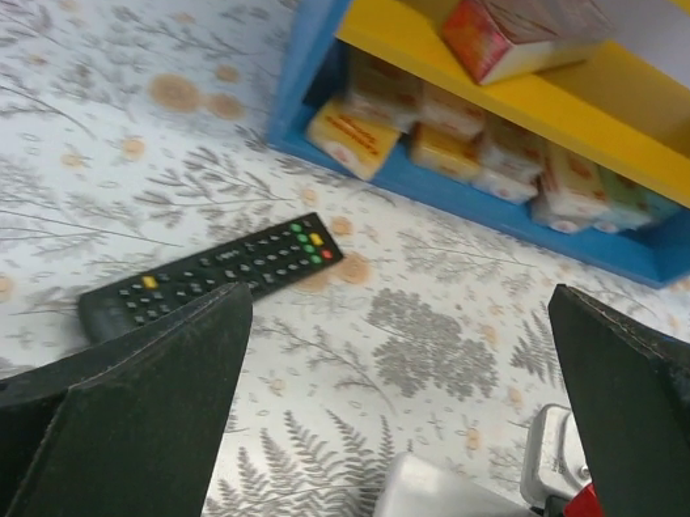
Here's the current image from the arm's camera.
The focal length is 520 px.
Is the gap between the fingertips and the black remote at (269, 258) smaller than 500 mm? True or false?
True

